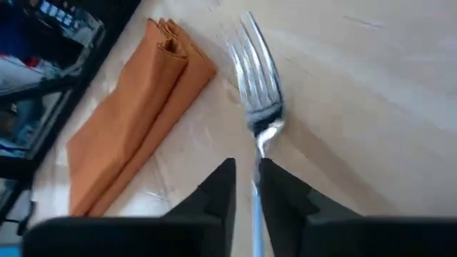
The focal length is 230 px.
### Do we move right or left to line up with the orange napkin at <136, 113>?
left

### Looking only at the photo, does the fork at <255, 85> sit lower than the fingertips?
no

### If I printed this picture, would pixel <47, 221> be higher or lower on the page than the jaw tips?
lower

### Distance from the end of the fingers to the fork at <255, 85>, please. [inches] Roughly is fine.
3in

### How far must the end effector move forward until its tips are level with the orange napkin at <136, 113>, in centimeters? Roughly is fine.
10cm

